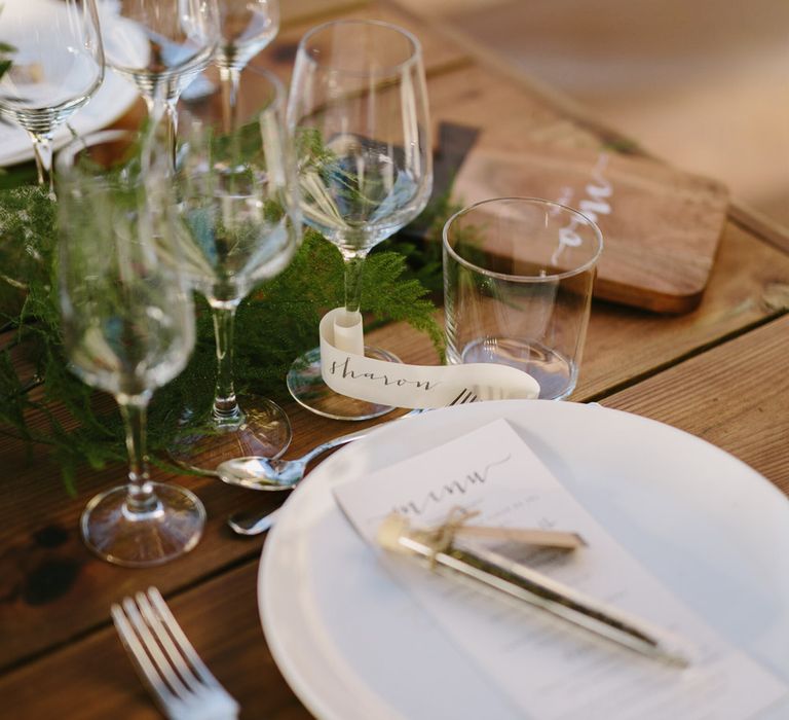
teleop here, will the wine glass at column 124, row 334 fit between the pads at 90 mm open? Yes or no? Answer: yes
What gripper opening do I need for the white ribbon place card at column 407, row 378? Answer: 20 mm
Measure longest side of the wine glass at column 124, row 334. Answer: 177 mm
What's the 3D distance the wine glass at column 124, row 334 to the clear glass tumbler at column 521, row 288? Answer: 209 mm
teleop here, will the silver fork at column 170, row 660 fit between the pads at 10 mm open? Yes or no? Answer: no
